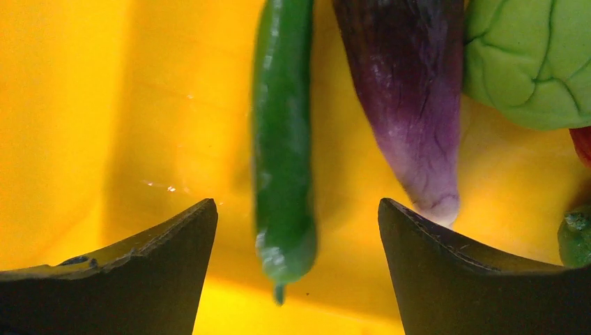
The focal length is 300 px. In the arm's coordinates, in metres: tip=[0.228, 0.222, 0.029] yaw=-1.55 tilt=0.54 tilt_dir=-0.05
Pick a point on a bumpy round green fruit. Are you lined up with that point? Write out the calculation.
Bumpy round green fruit: at (528, 35)
Where the gripper would land: (296, 203)
Offset right in the picture ≈ 0.069 m
Offset up in the picture ≈ 0.075 m
Picture right, in the arm's axes = (cos(yaw), sin(yaw)) = (cos(-1.55), sin(-1.55)) = (0.021, -1.000)
Picture up, in the arm's axes = (-sin(yaw), cos(yaw)) = (1.000, 0.021)
Move = offset right × picture right + offset up × picture up = 0.069 × (0.021, -1.000) + 0.075 × (1.000, 0.021) = (0.076, -0.067) m
New position = tip + move = (0.228, 0.222) + (0.076, -0.067) = (0.304, 0.155) m
Length of the move = √(0.076² + (-0.067)²) = 0.101 m
Lined up (within 0.02 m)? 0.101 ≥ 0.02, so no
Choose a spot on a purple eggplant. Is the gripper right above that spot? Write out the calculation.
Purple eggplant: at (401, 34)
Where the gripper would land: (296, 203)
Offset right in the picture ≈ 0.034 m
Offset up in the picture ≈ 0.075 m
Picture right, in the arm's axes = (cos(yaw), sin(yaw)) = (cos(-1.55), sin(-1.55)) = (0.021, -1.000)
Picture up, in the arm's axes = (-sin(yaw), cos(yaw)) = (1.000, 0.021)
Move = offset right × picture right + offset up × picture up = 0.034 × (0.021, -1.000) + 0.075 × (1.000, 0.021) = (0.076, -0.032) m
New position = tip + move = (0.228, 0.222) + (0.076, -0.032) = (0.304, 0.190) m
Length of the move = √(0.076² + (-0.032)²) = 0.082 m
Lined up (within 0.02 m)? 0.082 ≥ 0.02, so no
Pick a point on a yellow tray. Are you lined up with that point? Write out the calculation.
Yellow tray: at (126, 71)
Where the gripper would land: (296, 203)
Offset right in the picture ≈ -0.076 m
Offset up in the picture ≈ 0.063 m
Picture right, in the arm's axes = (cos(yaw), sin(yaw)) = (cos(-1.55), sin(-1.55)) = (0.021, -1.000)
Picture up, in the arm's axes = (-sin(yaw), cos(yaw)) = (1.000, 0.021)
Move = offset right × picture right + offset up × picture up = -0.076 × (0.021, -1.000) + 0.063 × (1.000, 0.021) = (0.061, 0.077) m
New position = tip + move = (0.228, 0.222) + (0.061, 0.077) = (0.289, 0.299) m
Length of the move = √(0.061² + 0.077²) = 0.098 m
Lined up (within 0.02 m)? 0.098 ≥ 0.02, so no
